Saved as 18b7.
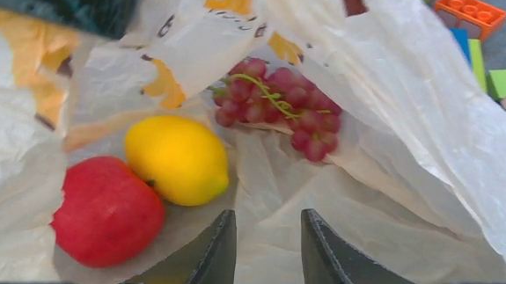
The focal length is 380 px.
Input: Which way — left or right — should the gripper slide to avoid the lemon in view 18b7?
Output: right
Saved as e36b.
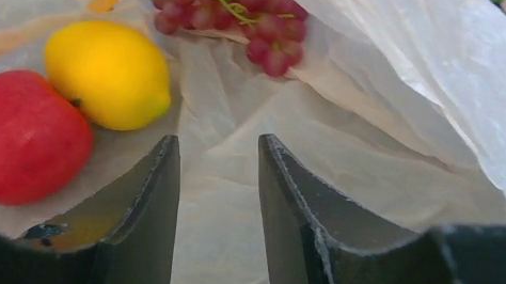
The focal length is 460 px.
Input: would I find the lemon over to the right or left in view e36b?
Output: left
